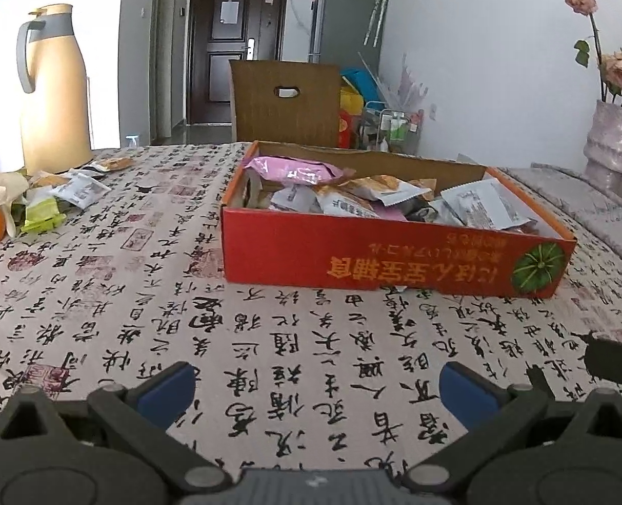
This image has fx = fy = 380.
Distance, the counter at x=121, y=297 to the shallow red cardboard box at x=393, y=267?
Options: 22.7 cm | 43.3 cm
22.7 cm
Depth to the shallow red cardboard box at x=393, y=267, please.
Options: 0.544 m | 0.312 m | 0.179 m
0.312 m
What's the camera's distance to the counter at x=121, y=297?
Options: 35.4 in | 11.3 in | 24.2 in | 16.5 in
11.3 in
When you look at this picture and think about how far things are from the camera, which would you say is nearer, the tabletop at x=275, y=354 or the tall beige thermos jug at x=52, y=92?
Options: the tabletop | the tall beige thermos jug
the tabletop
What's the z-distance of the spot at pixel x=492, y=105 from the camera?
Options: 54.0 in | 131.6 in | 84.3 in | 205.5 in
54.0 in
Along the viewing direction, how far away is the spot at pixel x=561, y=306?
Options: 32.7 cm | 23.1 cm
32.7 cm
